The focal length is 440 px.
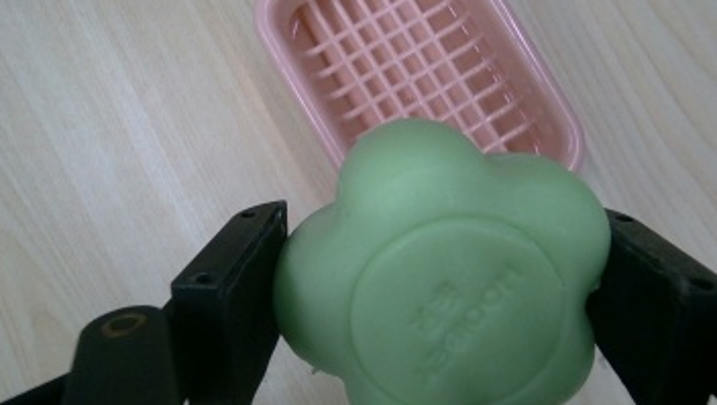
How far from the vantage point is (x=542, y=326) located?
7.2 centimetres

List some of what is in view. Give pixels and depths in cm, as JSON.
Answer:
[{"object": "green flower-shaped soap", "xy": [443, 290], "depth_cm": 6.9}, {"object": "pink soap dish", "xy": [361, 66], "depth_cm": 17.9}]

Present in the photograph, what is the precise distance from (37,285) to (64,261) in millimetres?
15

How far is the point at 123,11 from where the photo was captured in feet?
0.644

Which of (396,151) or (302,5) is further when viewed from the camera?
(302,5)

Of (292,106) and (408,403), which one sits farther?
(292,106)

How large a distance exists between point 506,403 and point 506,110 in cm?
12.6

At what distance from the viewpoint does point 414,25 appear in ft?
0.577

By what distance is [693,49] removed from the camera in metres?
0.185

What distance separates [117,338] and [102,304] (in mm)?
152

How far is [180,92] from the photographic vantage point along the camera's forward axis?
0.194m

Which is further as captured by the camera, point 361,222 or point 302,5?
point 302,5

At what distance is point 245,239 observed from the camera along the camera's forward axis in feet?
0.258

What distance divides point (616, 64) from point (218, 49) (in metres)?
0.174

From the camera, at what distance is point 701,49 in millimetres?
185

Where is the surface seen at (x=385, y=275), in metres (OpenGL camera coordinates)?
(0.004, -0.011, -0.069)

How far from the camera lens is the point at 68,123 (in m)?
0.196

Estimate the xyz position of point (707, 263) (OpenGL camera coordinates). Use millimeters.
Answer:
(153, -27, -184)
